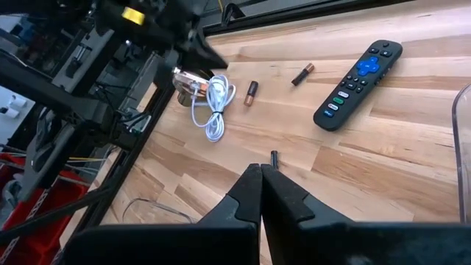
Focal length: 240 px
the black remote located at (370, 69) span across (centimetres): 3.9
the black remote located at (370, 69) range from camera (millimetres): 304
